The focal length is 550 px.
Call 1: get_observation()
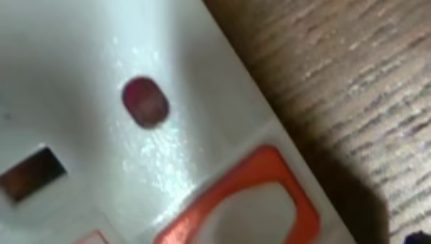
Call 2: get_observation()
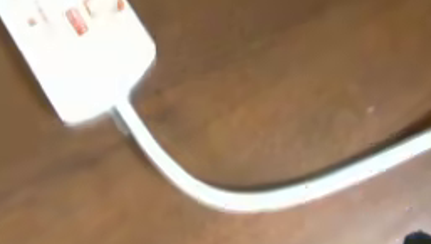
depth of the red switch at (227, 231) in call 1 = 0.08 m.
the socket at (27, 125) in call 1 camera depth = 0.06 m.
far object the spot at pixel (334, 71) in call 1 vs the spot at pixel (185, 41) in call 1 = The spot at pixel (334, 71) in call 1.
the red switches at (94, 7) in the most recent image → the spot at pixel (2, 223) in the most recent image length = 0.13 m.
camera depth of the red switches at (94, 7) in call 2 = 0.29 m.
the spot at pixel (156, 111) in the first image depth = 0.07 m.
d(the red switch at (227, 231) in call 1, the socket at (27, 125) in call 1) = 0.03 m.
